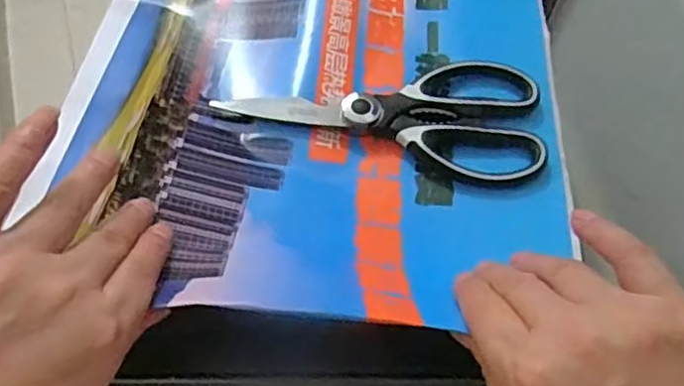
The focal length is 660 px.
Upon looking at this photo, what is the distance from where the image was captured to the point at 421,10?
45.1 cm

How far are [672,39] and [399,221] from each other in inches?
19.83

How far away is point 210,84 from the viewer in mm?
409

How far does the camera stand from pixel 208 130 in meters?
0.386

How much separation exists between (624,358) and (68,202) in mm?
220

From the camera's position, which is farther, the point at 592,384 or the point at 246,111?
the point at 246,111

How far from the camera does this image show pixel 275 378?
0.340 m

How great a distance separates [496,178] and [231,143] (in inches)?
6.12

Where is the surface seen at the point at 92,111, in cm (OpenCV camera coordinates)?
(-13.9, -4.5, 36.5)

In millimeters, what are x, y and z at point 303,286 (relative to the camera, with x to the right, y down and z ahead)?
(-18, 43, 305)

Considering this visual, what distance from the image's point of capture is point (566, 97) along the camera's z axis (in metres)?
0.852

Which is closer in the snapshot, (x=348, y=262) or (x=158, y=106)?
(x=348, y=262)

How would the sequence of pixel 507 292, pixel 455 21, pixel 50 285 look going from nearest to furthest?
pixel 50 285, pixel 507 292, pixel 455 21

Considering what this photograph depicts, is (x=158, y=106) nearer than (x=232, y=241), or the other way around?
(x=232, y=241)

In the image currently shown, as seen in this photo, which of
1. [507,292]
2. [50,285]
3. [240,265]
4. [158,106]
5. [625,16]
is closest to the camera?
[50,285]

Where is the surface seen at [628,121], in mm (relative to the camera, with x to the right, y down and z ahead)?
(339, -84, 781)

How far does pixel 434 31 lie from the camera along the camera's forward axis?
443 mm

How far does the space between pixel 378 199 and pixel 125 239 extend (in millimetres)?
147

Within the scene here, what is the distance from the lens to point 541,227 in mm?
363

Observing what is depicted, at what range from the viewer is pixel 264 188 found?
0.369 metres

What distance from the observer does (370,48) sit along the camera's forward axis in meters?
0.434

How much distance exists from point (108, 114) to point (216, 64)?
0.265 ft

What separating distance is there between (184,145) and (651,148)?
0.591m
